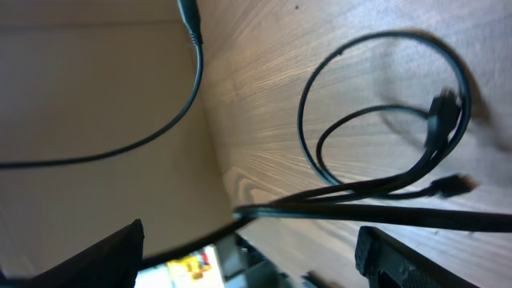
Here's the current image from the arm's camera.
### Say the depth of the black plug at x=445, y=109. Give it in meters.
Estimated at 0.201 meters.

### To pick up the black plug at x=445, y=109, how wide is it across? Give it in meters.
About 0.021 meters, judging by the image.

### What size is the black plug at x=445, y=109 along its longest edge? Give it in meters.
I make the black plug at x=445, y=109 about 0.048 meters.

